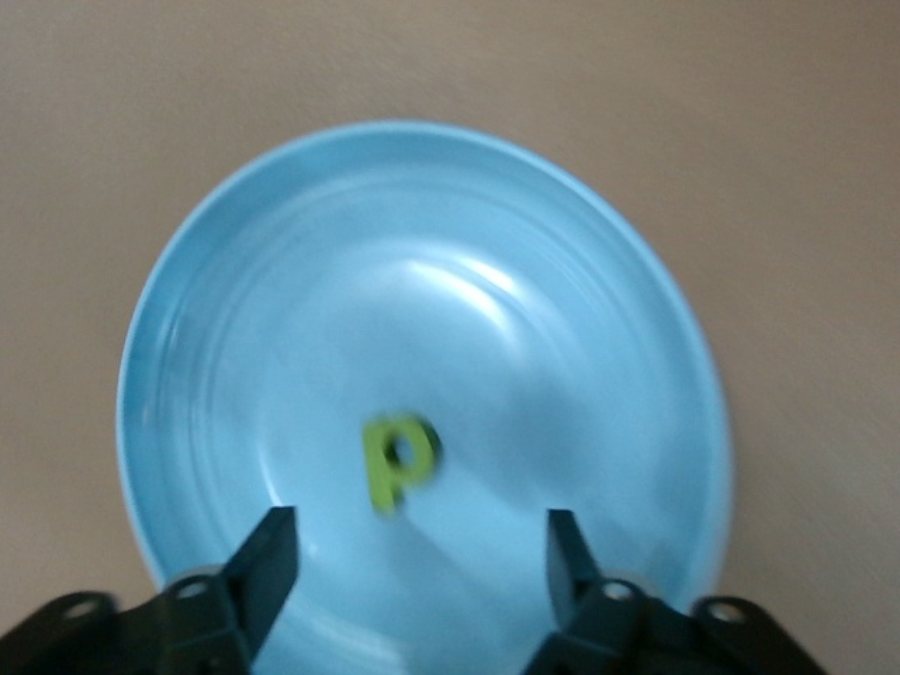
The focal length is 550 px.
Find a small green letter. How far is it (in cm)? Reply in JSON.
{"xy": [391, 471], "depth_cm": 18.7}
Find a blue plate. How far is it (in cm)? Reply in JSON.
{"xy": [386, 267], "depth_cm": 18.6}
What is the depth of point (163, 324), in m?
0.194
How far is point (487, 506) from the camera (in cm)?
18.2
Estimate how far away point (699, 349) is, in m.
0.146
